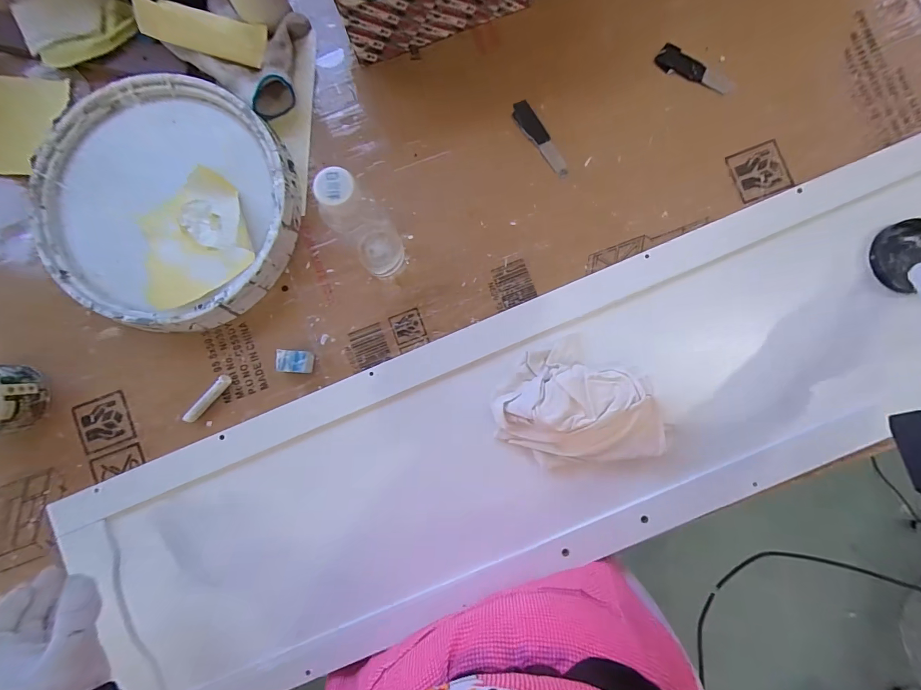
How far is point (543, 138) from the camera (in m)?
0.472
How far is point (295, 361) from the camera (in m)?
0.441
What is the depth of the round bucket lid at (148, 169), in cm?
44.6
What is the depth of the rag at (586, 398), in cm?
42.5
